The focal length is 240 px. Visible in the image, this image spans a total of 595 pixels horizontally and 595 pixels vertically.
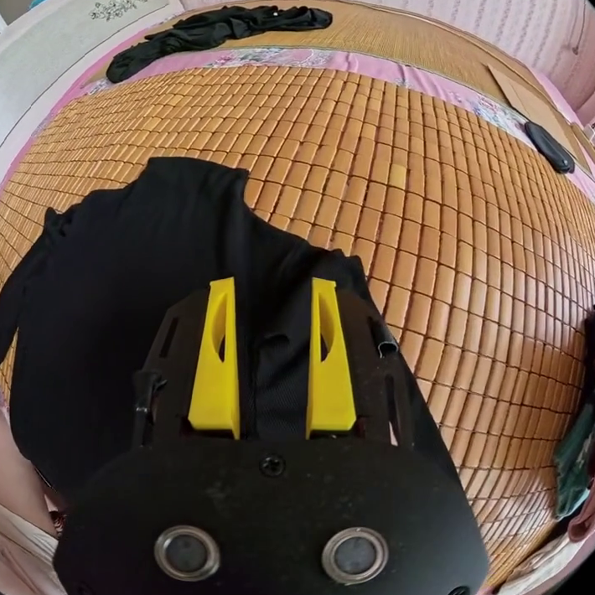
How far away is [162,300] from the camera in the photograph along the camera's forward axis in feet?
0.687

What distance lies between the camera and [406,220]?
0.229 m

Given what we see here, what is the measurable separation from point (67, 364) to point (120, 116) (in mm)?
499

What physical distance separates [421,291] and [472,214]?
13.0cm

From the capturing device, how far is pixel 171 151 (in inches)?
10.58

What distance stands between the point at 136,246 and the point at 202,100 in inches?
11.90

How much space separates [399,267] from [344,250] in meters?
0.058

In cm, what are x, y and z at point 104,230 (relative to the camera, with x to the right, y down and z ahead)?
(-24.7, -8.4, 22.8)

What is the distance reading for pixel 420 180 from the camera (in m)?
0.241

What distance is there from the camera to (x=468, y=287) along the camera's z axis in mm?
212

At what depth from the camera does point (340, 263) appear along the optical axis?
21.4cm

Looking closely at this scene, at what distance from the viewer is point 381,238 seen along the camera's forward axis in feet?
0.744

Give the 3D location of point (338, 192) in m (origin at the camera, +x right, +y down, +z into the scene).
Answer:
(0.047, -0.114, 0.240)

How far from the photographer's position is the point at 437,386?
194 mm

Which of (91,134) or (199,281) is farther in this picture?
(91,134)

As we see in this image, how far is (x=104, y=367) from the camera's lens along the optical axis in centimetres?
18.9

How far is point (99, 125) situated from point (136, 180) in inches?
12.91

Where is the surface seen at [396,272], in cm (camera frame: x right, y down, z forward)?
(9.7, -2.3, 21.8)

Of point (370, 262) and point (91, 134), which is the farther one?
point (91, 134)

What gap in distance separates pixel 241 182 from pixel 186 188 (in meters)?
0.070
